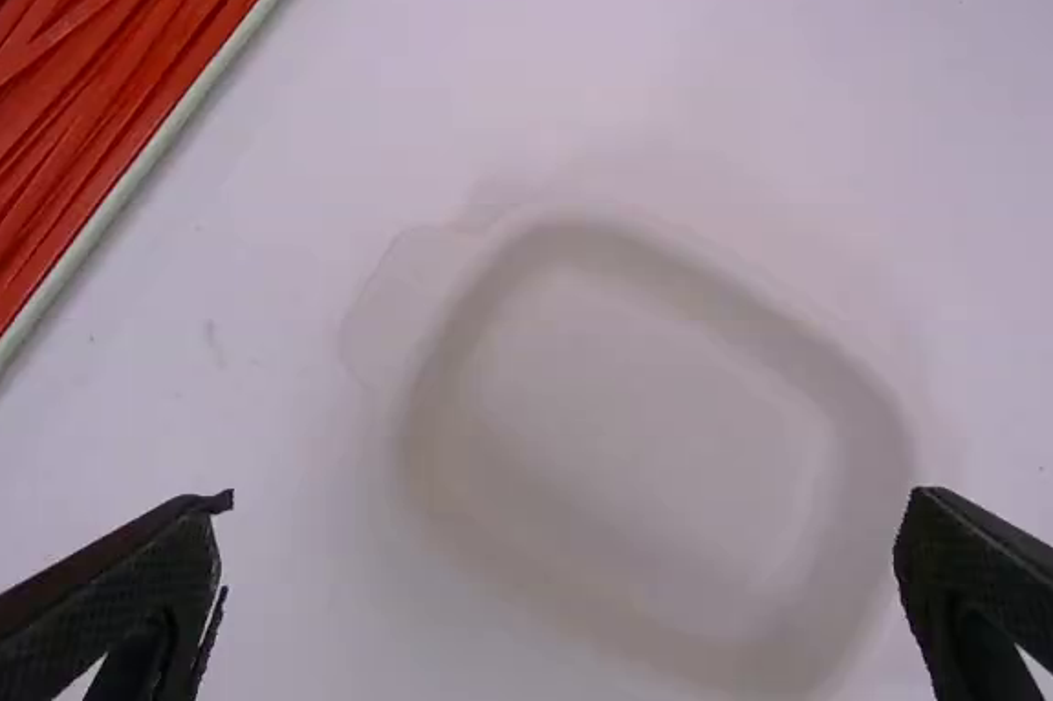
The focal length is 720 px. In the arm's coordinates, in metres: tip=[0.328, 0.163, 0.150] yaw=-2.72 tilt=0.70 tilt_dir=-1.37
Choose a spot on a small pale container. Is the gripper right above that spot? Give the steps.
Small pale container: pixel (651, 429)
Spot straight below the gripper: (481, 470)
Offset right in the image ≈ 0.067 m
Offset up in the image ≈ 0.015 m
Image right, in the arm's axes = (cos(yaw), sin(yaw)) = (cos(-2.72), sin(-2.72)) = (-0.912, -0.409)
Image up, in the arm's axes = (-sin(yaw), cos(yaw)) = (0.409, -0.912)
Move = offset right · image right + offset up · image up = 0.067 · (-0.912, -0.409) + 0.015 · (0.409, -0.912) = (-0.055, -0.041) m
New position = tip + move = (0.328, 0.163) + (-0.055, -0.041) = (0.273, 0.122) m
Distance to move = √((-0.055)² + (-0.041)²) = 0.069 m
Lined up (within 0.02 m)? 0.069 ≥ 0.02, so no
